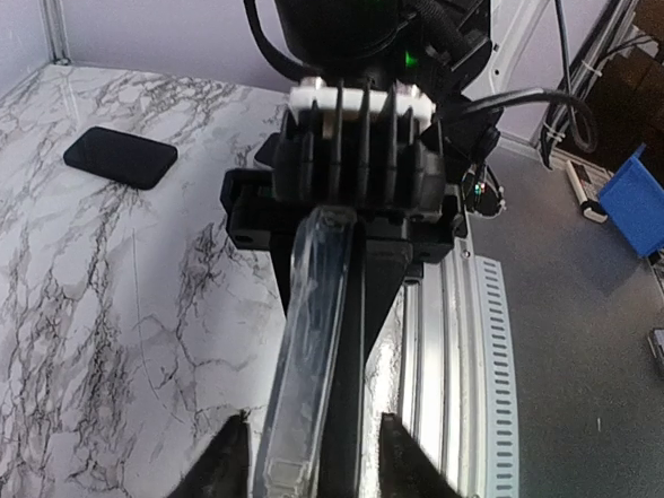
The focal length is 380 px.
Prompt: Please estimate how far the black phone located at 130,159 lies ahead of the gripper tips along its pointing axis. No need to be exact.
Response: 367 millimetres

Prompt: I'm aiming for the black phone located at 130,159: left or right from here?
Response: left

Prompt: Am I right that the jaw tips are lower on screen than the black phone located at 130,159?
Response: yes

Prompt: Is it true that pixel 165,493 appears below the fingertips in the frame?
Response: yes

